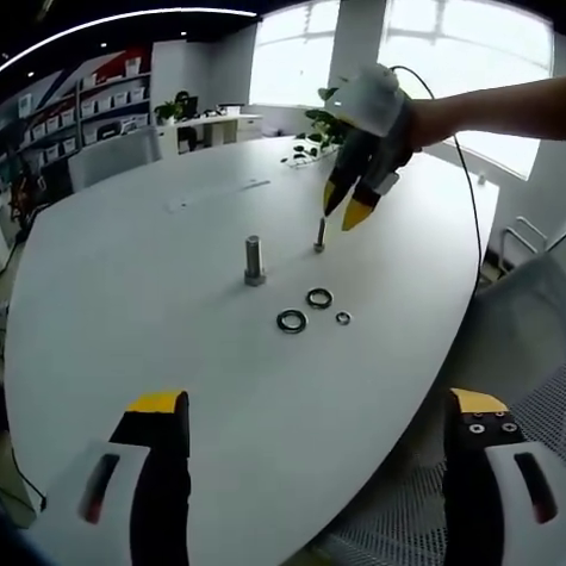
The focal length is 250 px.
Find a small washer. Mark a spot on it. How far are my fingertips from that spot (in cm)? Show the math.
Where the fingertips would meet: at (317, 404), depth ≈ 11.6 cm
Small washer: at (291, 312), depth ≈ 30.4 cm
Ahead = object depth - fingertip depth = 30.4 - 11.6 = 18.8 cm
Right of the fingertips ≈ -2.6 cm
Down from the fingertips ≈ -2.6 cm
Distance = sqrt(ahead^2 + right^2 + down^2) = sqrt(18.8^2 + (-2.6)^2 + (-2.6)^2) = 19.2 cm
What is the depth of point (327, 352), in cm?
26.8
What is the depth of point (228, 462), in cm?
16.7
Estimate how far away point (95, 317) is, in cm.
25.2
